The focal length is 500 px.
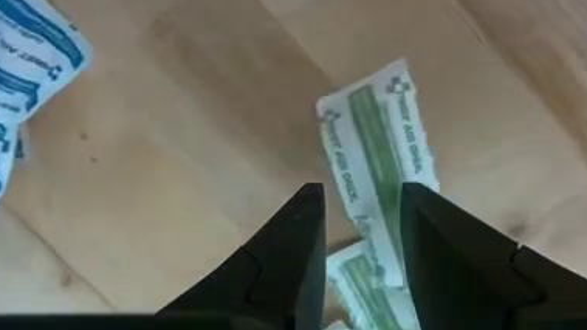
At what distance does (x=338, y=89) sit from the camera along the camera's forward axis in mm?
112

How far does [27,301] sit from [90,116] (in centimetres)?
6.1

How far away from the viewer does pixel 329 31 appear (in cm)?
10.7

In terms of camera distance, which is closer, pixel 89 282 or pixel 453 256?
pixel 453 256

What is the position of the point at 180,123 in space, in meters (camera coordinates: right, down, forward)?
(-0.026, -0.010, 0.121)

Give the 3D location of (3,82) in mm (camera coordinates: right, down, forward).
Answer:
(-56, -16, 100)

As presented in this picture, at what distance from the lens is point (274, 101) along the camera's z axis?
0.115 meters

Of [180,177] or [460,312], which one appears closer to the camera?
[460,312]

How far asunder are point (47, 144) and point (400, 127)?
3.41 inches

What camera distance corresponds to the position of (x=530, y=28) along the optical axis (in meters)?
0.100

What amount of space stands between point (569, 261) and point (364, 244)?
0.049 meters

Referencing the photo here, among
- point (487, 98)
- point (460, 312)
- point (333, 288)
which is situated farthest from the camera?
point (333, 288)

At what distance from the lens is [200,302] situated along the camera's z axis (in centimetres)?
6.3

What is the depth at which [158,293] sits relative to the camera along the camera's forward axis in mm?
141

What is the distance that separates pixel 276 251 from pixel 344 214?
49 millimetres

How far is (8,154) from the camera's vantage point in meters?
0.112

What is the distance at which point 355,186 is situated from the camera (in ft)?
0.394

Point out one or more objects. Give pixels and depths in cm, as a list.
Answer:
- pale green thin paper strip (378, 151): 11.6 cm
